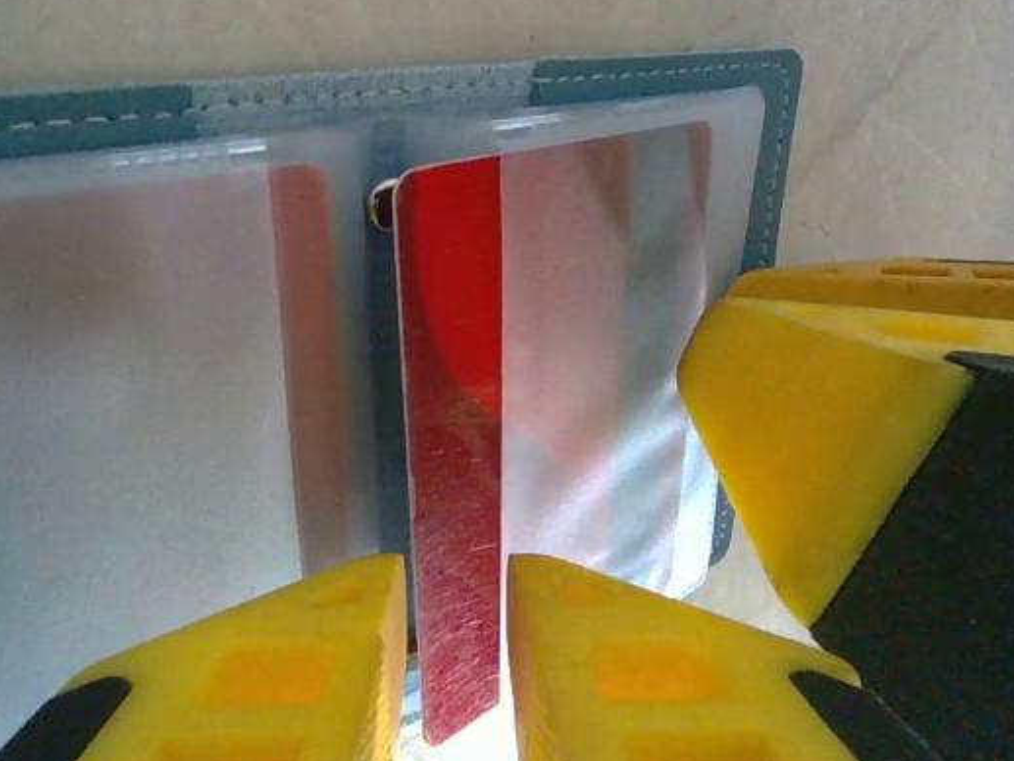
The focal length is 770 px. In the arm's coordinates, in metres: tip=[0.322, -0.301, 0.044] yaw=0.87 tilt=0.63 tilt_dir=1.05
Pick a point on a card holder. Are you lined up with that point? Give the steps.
Card holder: at (118, 303)
Where the gripper would land, going straight down: (404, 547)
Gap right in the picture ≈ -0.029 m
Gap up in the picture ≈ 0.039 m
Picture right, in the arm's axes = (cos(yaw), sin(yaw)) = (cos(0.87), sin(0.87)) = (0.645, 0.764)
Picture up, in the arm's axes = (-sin(yaw), cos(yaw)) = (-0.764, 0.645)
Move = gap right * picture right + gap up * picture up = -0.029 * (0.645, 0.764) + 0.039 * (-0.764, 0.645) = (-0.049, 0.003) m
Target = tip + move = (0.322, -0.301) + (-0.049, 0.003) = (0.273, -0.298) m
Length of the move = sqrt((-0.049)^2 + 0.003^2) = 0.049 m
Lined up (within 0.02 m)? 0.049 >= 0.02, so no
